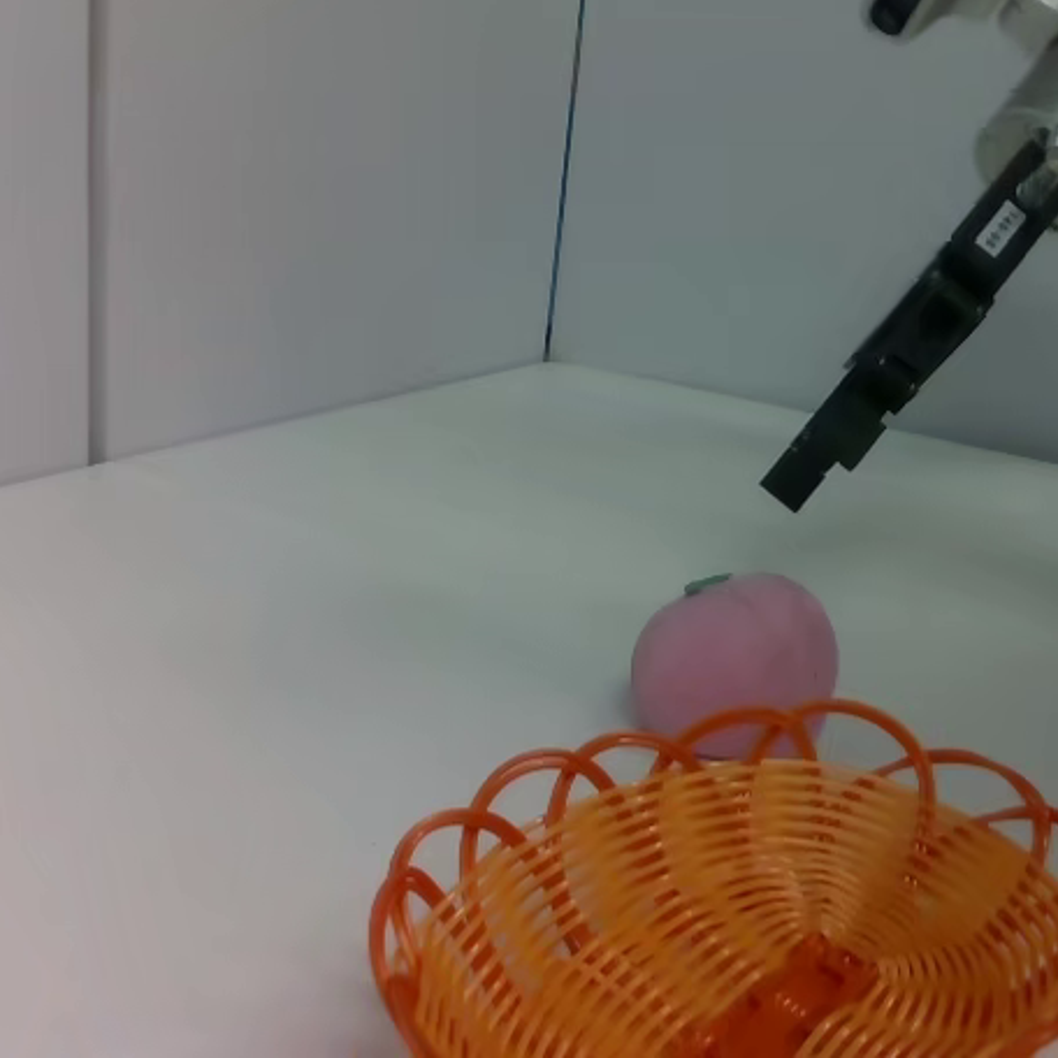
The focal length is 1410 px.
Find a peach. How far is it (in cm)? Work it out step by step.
Location: (734, 657)
Edge pixels: (631, 672), (832, 625)
Span in the image = √((832 - 631)² + (672 - 625)²) = 206 px
True span ≈ 6.0 cm
Depth = focal length × true span / span in the image = 1410 × 6.0 / 206 = 41.1 cm
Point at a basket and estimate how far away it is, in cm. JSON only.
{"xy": [759, 919], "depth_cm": 31.8}
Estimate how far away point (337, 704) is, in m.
0.409
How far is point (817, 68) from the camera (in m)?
0.796
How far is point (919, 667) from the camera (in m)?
0.489
